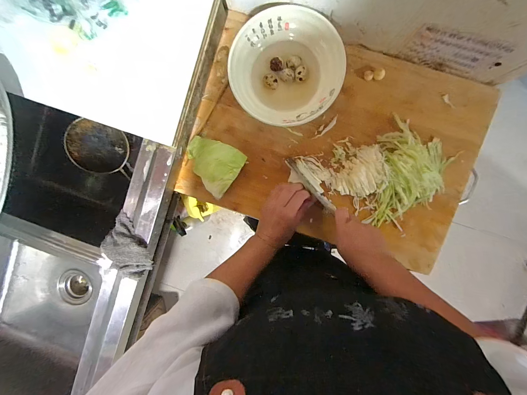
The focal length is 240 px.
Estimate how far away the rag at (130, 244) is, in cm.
47.8
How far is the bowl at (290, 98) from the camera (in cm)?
45.4
